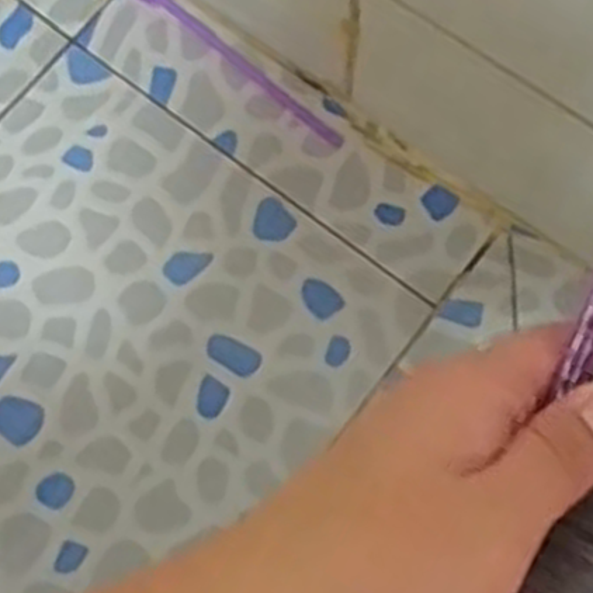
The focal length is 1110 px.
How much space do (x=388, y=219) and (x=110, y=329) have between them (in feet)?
0.609

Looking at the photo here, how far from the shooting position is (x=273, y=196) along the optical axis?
0.703 m

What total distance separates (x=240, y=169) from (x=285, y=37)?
97 mm

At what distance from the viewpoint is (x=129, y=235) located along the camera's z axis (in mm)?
697

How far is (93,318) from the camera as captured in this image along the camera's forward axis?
0.680m

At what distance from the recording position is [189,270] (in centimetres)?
69.0

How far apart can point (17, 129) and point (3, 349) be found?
0.146 m

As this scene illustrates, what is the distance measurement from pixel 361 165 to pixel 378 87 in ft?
0.162

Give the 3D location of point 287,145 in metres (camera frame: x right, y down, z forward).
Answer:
(-0.006, -0.097, 0.713)

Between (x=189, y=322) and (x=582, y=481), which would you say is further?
(x=189, y=322)

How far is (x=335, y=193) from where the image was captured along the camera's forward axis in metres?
0.703

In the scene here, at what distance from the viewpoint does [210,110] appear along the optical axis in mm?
719

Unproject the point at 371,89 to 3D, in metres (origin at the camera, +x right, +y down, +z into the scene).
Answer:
(0.047, -0.131, 0.698)

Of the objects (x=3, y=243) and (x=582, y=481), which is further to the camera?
(x=3, y=243)

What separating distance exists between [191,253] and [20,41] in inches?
7.45

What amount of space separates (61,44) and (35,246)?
5.55 inches

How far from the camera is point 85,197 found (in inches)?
27.67

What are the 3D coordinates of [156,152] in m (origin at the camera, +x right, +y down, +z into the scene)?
(-0.090, -0.093, 0.711)

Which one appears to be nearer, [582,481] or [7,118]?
[582,481]

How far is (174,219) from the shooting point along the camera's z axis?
699 mm

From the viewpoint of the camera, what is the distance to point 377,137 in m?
0.706
